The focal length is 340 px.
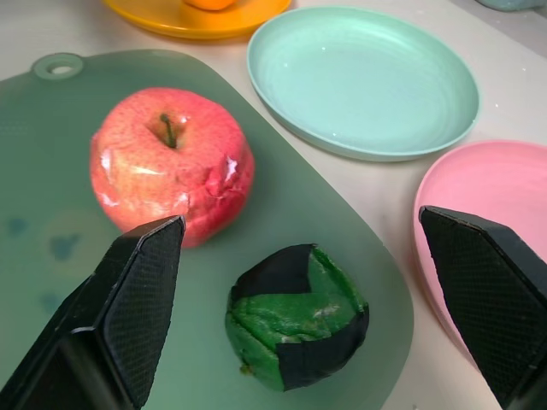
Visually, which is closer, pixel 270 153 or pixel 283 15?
pixel 270 153

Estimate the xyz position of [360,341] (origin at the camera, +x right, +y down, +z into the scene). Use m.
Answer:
(0.038, 0.056, 0.139)

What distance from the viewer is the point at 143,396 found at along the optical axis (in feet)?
0.23

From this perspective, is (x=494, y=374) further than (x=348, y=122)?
No

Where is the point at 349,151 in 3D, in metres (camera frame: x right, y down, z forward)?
(0.060, -0.039, 0.248)

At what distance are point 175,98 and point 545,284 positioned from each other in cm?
15.9

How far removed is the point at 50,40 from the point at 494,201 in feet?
1.26

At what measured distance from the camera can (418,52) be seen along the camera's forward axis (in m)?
0.35

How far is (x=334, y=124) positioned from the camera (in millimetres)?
275

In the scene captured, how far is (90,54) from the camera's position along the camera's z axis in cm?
28.8

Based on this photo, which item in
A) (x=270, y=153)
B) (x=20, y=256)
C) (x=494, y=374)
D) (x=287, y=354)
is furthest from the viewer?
(x=270, y=153)

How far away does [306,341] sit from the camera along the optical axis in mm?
124

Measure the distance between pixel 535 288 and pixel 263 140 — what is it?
21.0 centimetres

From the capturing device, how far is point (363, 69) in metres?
0.33

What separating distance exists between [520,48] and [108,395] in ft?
1.78

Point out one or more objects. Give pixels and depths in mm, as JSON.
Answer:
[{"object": "green veggie", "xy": [297, 315], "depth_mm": 128}]

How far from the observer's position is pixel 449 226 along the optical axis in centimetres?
8.7

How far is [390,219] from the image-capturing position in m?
0.23
